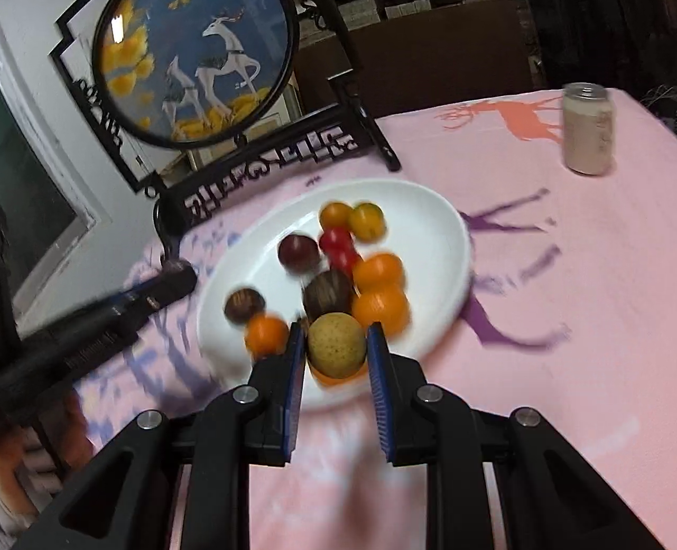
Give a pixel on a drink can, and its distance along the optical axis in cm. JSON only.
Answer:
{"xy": [587, 135], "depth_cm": 23.1}

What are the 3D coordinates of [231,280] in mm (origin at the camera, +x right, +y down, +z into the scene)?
(-116, 7, 339)

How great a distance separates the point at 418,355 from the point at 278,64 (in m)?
0.40

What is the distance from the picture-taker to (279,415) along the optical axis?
77mm

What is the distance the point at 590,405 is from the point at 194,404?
314 millimetres

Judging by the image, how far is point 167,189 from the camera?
1.516ft

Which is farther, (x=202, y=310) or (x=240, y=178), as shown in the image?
(x=240, y=178)

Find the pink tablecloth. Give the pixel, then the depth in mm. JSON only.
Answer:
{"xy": [607, 301], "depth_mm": 179}

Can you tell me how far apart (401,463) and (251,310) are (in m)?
0.24

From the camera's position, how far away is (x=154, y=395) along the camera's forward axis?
0.29m

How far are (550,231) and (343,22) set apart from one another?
355mm

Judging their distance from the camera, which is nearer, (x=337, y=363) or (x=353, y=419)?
(x=337, y=363)

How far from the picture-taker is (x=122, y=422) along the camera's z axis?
27.9cm

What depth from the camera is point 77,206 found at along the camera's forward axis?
1028 millimetres

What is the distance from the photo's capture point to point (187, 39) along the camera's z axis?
315 mm

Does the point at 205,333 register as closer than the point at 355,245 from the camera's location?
Yes

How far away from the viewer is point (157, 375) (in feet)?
1.02

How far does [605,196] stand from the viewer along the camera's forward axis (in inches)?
9.25

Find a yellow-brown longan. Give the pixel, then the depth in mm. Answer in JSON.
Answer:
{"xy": [336, 345], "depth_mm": 120}

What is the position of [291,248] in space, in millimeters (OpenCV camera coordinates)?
(-44, -25, 307)
